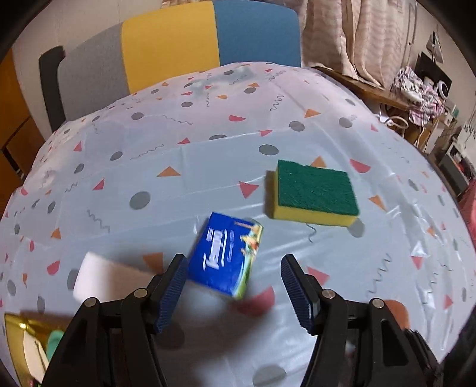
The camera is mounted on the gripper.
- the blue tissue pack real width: 2.1 in
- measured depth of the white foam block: 5.3 in
